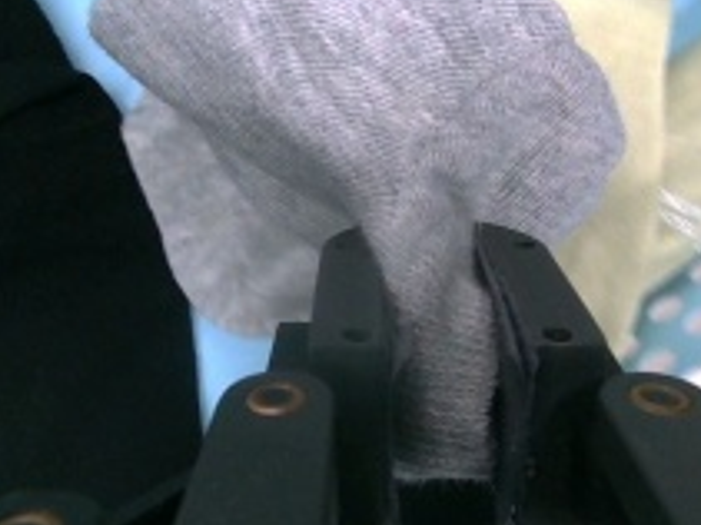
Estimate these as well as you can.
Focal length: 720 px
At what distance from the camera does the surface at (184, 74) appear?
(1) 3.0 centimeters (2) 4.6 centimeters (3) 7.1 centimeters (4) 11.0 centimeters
(4) 11.0 centimeters
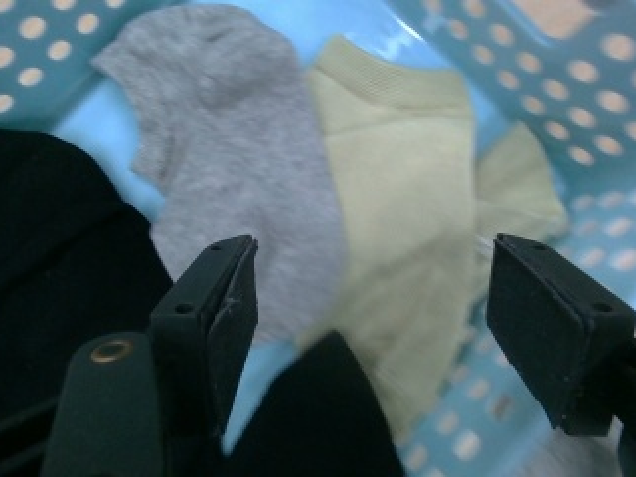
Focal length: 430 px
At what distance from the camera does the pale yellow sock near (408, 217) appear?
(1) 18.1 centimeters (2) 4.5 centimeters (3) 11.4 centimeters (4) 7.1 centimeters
(1) 18.1 centimeters
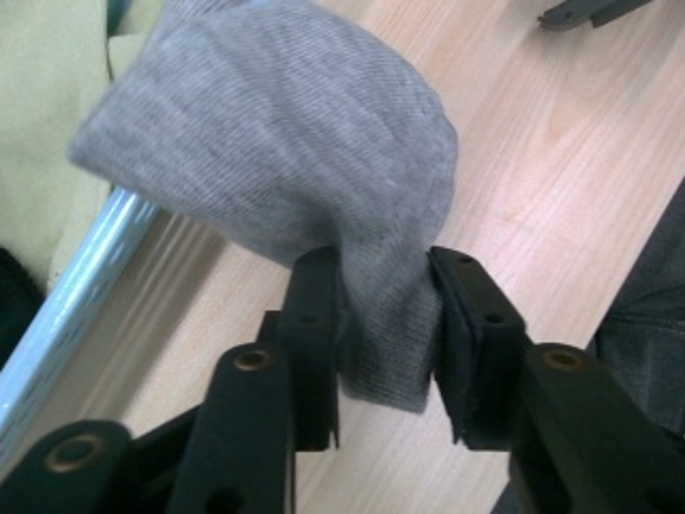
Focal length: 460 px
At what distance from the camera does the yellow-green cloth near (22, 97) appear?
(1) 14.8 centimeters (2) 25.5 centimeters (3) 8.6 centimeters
(1) 14.8 centimeters
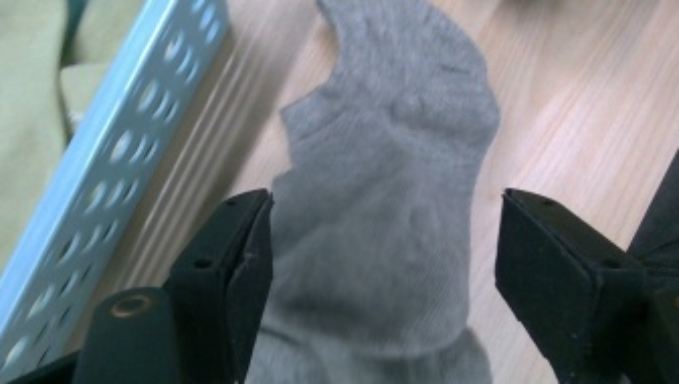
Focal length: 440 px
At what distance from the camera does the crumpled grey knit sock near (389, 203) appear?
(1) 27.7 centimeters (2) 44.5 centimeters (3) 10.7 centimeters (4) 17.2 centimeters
(4) 17.2 centimeters
